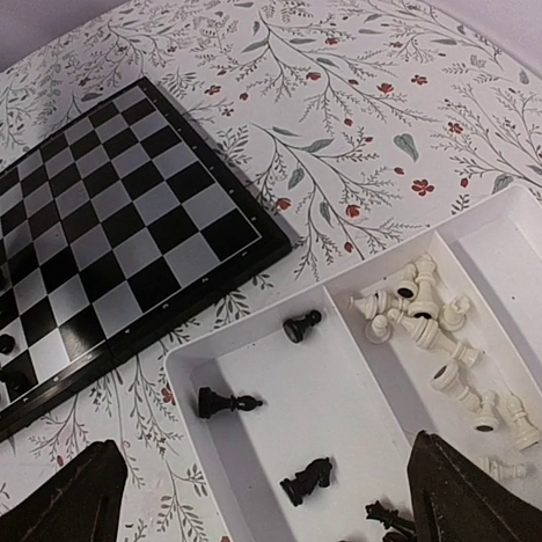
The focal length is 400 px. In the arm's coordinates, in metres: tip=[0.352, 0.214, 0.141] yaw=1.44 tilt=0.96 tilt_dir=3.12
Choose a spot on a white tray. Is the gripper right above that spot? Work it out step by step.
White tray: at (348, 400)
Spot straight below the gripper: (299, 462)
Gap right in the image ≈ 0.030 m
Gap up in the image ≈ 0.035 m
Image right, in the arm's axes = (cos(yaw), sin(yaw)) = (cos(1.44), sin(1.44)) = (0.130, 0.991)
Image up, in the arm's axes = (-sin(yaw), cos(yaw)) = (-0.991, 0.130)
Move = gap right × image right + gap up × image up = 0.030 × (0.130, 0.991) + 0.035 × (-0.991, 0.130) = (-0.031, 0.034) m
Goal = tip + move = (0.352, 0.214) + (-0.031, 0.034) = (0.321, 0.248) m
Length of the move = √((-0.031)² + 0.034²) = 0.046 m
Lined up (within 0.02 m)? 0.046 ≥ 0.02, so no
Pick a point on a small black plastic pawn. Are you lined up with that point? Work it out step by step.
Small black plastic pawn: at (294, 327)
Spot straight below the gripper: (299, 462)
Gap right in the image ≈ 0.002 m
Gap up in the image ≈ 0.080 m
Image right, in the arm's axes = (cos(yaw), sin(yaw)) = (cos(1.44), sin(1.44)) = (0.130, 0.991)
Image up, in the arm's axes = (-sin(yaw), cos(yaw)) = (-0.991, 0.130)
Move = gap right × image right + gap up × image up = 0.002 × (0.130, 0.991) + 0.080 × (-0.991, 0.130) = (-0.079, 0.012) m
Goal = tip + move = (0.352, 0.214) + (-0.079, 0.012) = (0.273, 0.226) m
Length of the move = √((-0.079)² + 0.012²) = 0.080 m
Lined up (within 0.02 m)? 0.080 ≥ 0.02, so no
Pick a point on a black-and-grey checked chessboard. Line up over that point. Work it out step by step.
Black-and-grey checked chessboard: at (119, 228)
Spot straight below the gripper: (299, 462)
Gap right in the image ≈ -0.129 m
Gap up in the image ≈ 0.168 m
Image right, in the arm's axes = (cos(yaw), sin(yaw)) = (cos(1.44), sin(1.44)) = (0.130, 0.991)
Image up, in the arm's axes = (-sin(yaw), cos(yaw)) = (-0.991, 0.130)
Move = gap right × image right + gap up × image up = -0.129 × (0.130, 0.991) + 0.168 × (-0.991, 0.130) = (-0.183, -0.106) m
Goal = tip + move = (0.352, 0.214) + (-0.183, -0.106) = (0.169, 0.108) m
Length of the move = √((-0.183)² + (-0.106)²) = 0.211 m
Already lined up (within 0.02 m)? 0.211 ≥ 0.02, so no
